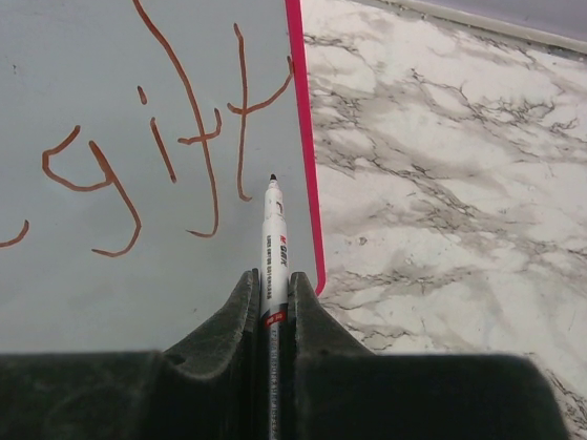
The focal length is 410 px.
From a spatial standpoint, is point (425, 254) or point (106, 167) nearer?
point (106, 167)

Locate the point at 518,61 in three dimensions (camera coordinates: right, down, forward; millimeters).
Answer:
(243, -172, 442)

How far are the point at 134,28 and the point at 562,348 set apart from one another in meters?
0.352

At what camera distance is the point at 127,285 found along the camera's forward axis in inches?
8.73

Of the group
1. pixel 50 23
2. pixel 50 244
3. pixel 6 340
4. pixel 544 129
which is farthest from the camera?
pixel 544 129

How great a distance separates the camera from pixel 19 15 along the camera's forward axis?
12.9cm

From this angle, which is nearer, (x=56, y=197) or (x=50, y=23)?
(x=50, y=23)

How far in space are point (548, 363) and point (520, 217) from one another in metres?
0.123

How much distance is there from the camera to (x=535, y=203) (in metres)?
0.366

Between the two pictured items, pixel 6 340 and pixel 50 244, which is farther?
pixel 6 340

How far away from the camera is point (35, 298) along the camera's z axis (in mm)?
205

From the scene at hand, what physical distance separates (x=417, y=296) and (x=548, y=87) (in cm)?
28.0

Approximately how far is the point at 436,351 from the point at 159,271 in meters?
0.212

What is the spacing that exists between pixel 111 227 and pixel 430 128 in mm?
313

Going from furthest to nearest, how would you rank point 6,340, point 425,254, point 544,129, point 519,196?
point 544,129
point 519,196
point 425,254
point 6,340

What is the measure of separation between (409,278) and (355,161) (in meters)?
0.119

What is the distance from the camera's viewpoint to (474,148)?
0.390 meters

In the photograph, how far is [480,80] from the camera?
16.89 inches

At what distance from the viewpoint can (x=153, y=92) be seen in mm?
159

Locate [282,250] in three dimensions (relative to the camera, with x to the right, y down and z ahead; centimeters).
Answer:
(-0.4, 1.1, 15.2)

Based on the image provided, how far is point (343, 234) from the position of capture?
348mm

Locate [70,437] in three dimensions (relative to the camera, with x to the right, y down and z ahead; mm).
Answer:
(-17, 16, 30)

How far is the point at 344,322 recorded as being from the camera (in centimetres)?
31.6
